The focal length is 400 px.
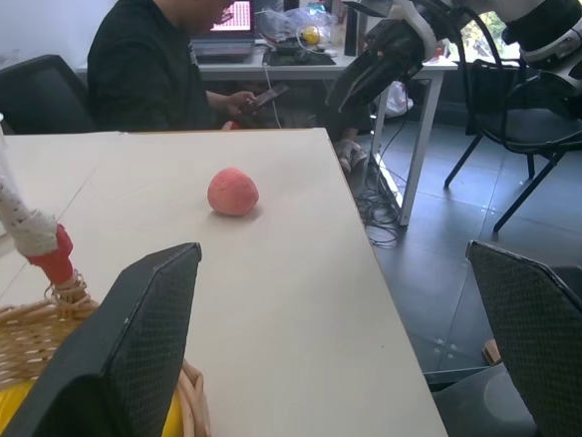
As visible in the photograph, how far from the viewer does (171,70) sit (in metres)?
0.906

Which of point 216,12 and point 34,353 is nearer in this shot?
point 34,353

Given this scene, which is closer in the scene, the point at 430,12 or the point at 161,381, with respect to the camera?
the point at 161,381

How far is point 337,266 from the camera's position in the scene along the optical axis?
426 millimetres

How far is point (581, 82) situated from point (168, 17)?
0.851 m

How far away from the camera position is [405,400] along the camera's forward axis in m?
0.300

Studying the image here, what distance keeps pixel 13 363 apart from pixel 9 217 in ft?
0.463

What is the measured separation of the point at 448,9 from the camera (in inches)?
13.78

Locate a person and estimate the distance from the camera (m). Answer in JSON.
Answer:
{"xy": [155, 71], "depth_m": 0.873}

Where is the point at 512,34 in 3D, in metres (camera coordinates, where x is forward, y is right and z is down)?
(0.350, 0.196, -0.163)

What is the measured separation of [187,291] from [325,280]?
0.324 m

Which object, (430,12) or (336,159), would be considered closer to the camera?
(430,12)

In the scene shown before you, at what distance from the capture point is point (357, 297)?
0.389 m

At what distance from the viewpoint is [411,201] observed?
5.156 feet

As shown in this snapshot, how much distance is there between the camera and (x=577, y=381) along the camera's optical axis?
0.210 feet

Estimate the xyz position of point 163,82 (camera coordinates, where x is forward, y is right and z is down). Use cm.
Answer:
(88.7, -28.6, -30.6)

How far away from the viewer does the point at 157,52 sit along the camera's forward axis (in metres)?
0.869

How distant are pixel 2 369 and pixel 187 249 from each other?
0.823 ft
